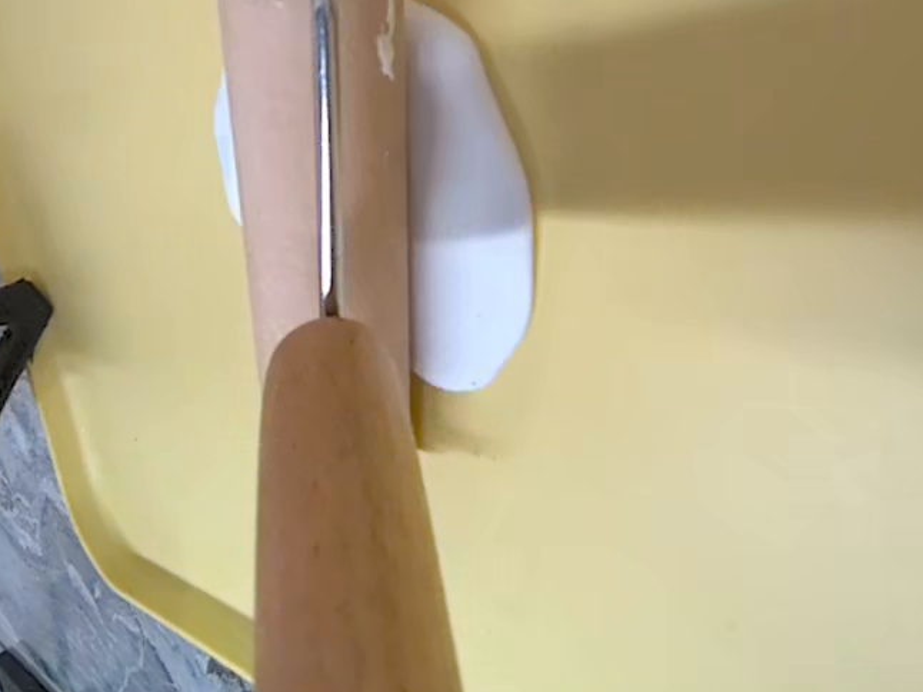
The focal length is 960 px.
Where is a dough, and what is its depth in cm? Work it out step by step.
Position in the image: (472, 233)
Opposite edges: (466, 33), (475, 389)
Apparent size = sqrt((475 - 466)^2 + (389 - 33)^2) = 356 px
Actual size: about 6.5 cm
Distance = focal length * actual size / apparent size = 960 * 6.5 / 356 = 17.5 cm
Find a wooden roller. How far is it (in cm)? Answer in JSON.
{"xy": [269, 147], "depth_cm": 15.4}
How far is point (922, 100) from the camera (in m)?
0.115
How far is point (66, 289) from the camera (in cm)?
34.0
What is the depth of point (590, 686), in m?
0.192
